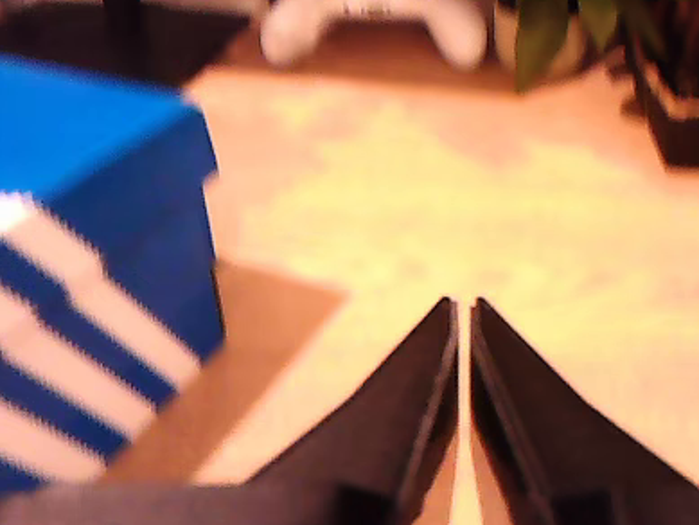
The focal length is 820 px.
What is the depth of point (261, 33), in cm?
58.1
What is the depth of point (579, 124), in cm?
49.7
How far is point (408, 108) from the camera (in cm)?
51.6
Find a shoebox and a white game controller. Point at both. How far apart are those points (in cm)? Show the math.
Shoebox: at (40, 302), depth: about 23.4 cm
White game controller: at (324, 0), depth: about 57.8 cm
Gap in the image plane: about 15.0 cm
Depth gap = 57.8 - 23.4 = 34.4 cm
Straight-line distance = sqrt(gap in the image plane^2 + depth gap^2) = sqrt(15.0^2 + 34.4^2) = 37.5 cm
